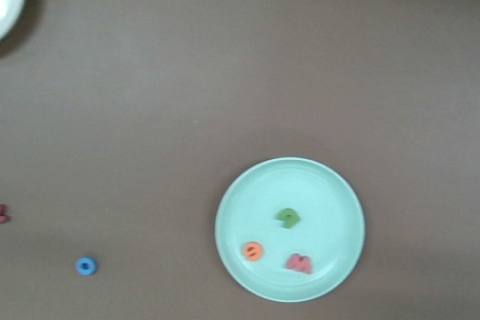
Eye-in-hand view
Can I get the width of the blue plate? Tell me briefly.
Approximately 199 mm.

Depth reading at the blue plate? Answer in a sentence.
I'd estimate 567 mm.

